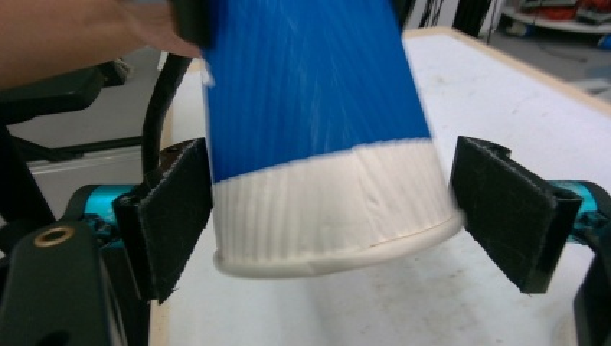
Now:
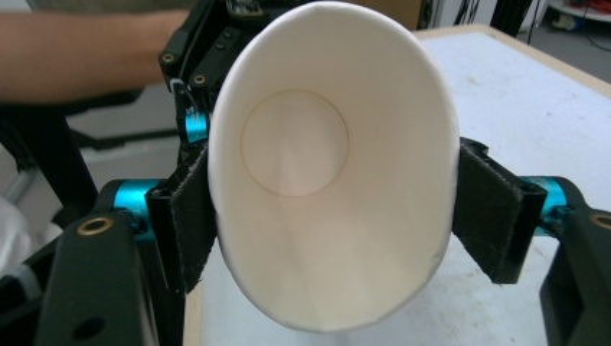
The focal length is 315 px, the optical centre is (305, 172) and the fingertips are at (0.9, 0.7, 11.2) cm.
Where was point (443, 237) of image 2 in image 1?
[452, 233]
